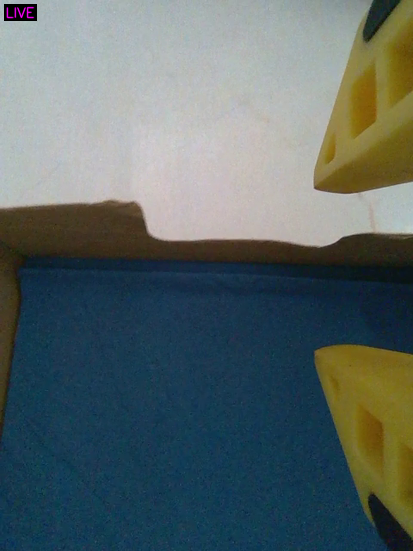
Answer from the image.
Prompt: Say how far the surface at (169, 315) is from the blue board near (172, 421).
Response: 4.6 cm

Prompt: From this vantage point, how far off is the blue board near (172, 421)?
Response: 14.7 cm

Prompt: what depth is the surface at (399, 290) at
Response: 16.7 cm

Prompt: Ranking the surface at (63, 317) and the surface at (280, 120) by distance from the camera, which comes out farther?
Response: the surface at (280, 120)

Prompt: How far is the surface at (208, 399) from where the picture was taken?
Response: 15.0 cm

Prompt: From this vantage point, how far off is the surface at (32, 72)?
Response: 19.0 cm

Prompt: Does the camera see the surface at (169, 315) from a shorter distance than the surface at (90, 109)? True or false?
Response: true

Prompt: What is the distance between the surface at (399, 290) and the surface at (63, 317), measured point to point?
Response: 16.2 cm

